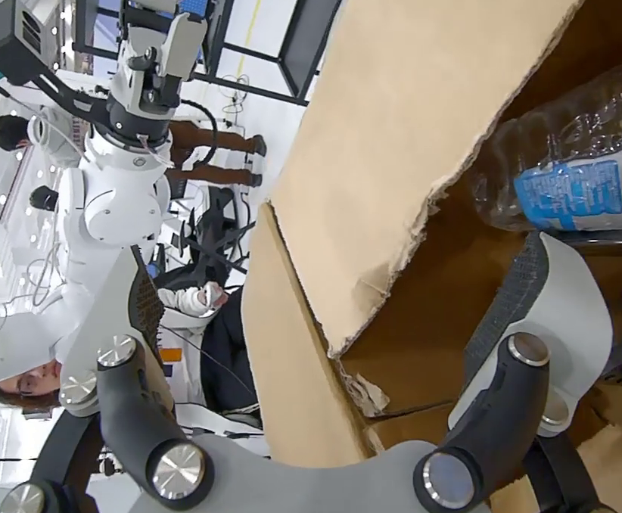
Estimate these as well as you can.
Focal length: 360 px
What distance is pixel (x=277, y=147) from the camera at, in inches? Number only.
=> 97.9
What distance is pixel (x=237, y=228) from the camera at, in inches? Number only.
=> 110.1
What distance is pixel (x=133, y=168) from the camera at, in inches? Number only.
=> 13.6
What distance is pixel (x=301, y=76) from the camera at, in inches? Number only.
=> 50.7
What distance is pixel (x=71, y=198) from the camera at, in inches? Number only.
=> 14.9
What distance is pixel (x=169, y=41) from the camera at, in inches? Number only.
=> 9.7
